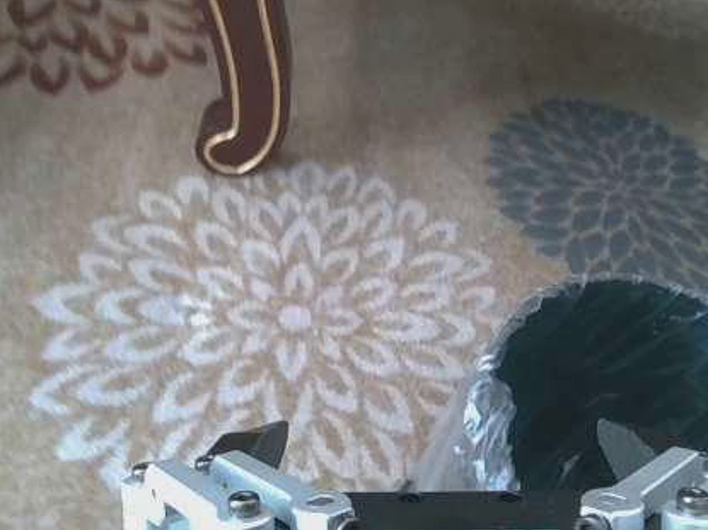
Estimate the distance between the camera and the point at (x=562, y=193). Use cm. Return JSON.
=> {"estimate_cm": 83.8}
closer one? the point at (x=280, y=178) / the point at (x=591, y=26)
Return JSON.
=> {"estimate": "point at (x=280, y=178)"}
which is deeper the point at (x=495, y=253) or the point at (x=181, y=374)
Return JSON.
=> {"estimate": "point at (x=495, y=253)"}
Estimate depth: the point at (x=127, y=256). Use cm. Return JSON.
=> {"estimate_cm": 67.7}
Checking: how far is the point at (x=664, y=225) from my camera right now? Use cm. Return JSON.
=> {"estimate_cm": 82.8}
